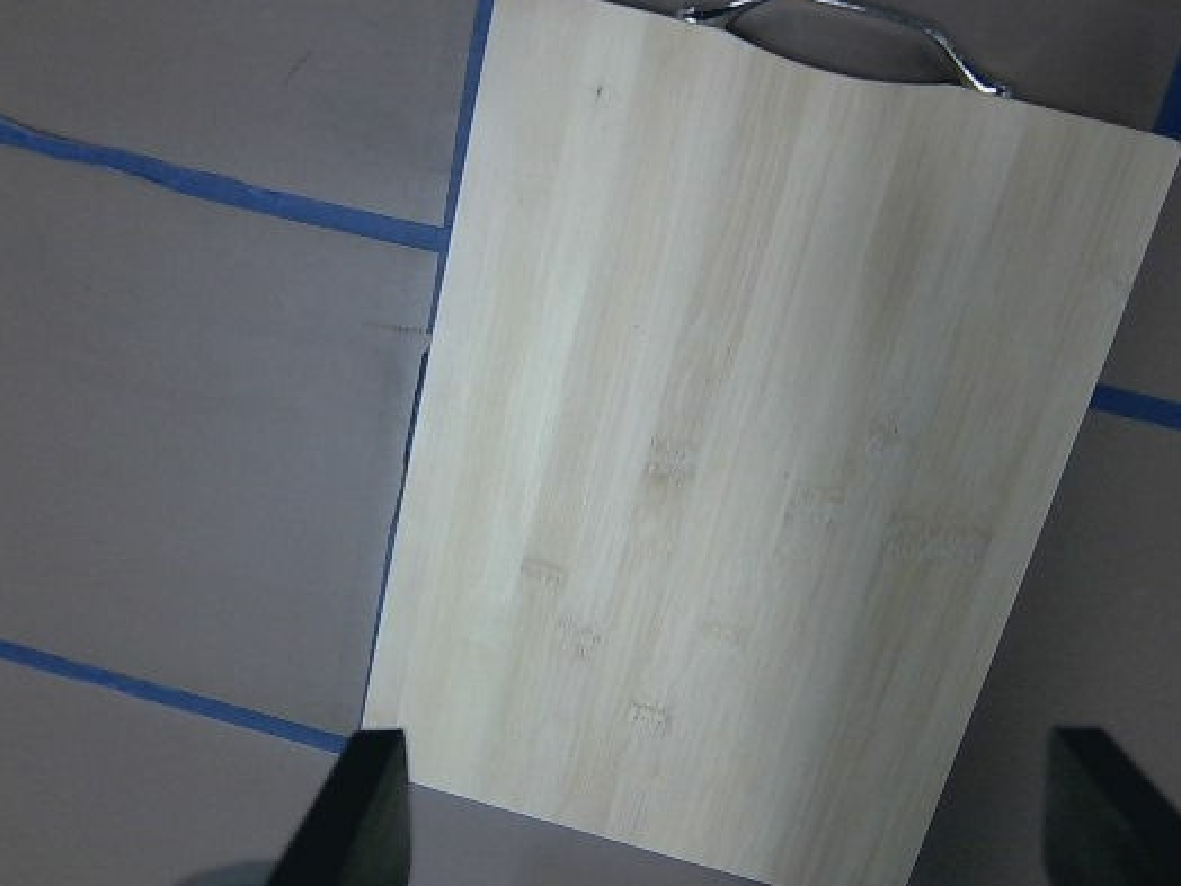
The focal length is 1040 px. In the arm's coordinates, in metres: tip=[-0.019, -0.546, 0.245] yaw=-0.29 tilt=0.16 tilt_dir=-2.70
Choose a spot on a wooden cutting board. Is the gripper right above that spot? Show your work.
Wooden cutting board: at (774, 332)
Going straight down, the gripper lands at: (751, 394)
Error right in the image ≈ 0.008 m
Error up in the image ≈ 0.024 m
Image right, in the arm's axes = (cos(yaw), sin(yaw)) = (cos(-0.29), sin(-0.29)) = (0.958, -0.286)
Image up, in the arm's axes = (-sin(yaw), cos(yaw)) = (0.286, 0.958)
Move = error right · image right + error up · image up = 0.008 · (0.958, -0.286) + 0.024 · (0.286, 0.958) = (0.015, 0.021) m
Goal = tip + move = (-0.019, -0.546) + (0.015, 0.021) = (-0.004, -0.525) m
Length of the move = √(0.015² + 0.021²) = 0.026 m
Lined up (within 0.02 m)? 0.026 ≥ 0.02, so no
